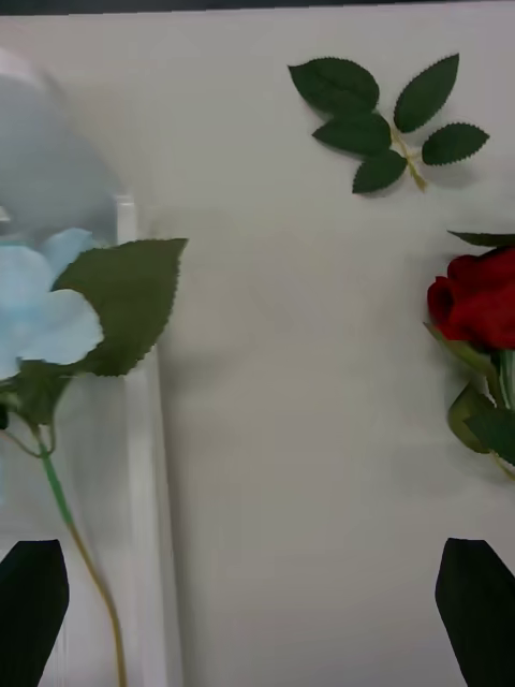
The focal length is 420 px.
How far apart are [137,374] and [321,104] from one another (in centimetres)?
24.6

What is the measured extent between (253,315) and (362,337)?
0.076m

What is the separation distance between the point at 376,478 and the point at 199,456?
11.4 centimetres

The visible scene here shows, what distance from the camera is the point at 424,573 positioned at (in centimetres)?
26.0

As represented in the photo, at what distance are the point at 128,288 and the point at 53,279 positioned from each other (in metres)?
0.033

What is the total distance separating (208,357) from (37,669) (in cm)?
20.1

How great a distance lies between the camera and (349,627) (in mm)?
250

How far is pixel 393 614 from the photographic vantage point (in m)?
0.254

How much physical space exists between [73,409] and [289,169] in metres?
0.225

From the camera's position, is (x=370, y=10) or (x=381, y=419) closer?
(x=381, y=419)

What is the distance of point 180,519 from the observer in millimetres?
256

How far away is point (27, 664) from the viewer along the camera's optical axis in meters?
0.084

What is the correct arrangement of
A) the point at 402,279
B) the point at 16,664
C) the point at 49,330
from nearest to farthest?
the point at 16,664 < the point at 49,330 < the point at 402,279

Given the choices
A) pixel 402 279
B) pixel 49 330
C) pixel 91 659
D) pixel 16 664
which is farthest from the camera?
pixel 402 279

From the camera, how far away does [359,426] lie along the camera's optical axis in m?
0.276

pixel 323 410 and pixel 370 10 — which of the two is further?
pixel 370 10

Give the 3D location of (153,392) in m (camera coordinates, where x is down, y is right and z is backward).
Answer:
(0.028, -0.057, -0.239)

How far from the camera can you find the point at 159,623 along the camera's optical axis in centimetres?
20.4

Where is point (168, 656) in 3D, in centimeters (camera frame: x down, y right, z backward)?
(15.5, -4.3, -20.6)

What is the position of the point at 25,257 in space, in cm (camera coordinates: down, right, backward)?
(-3.5, -9.2, -16.7)

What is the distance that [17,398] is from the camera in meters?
0.200

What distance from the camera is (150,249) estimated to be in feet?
0.617

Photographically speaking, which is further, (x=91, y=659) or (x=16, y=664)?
(x=91, y=659)
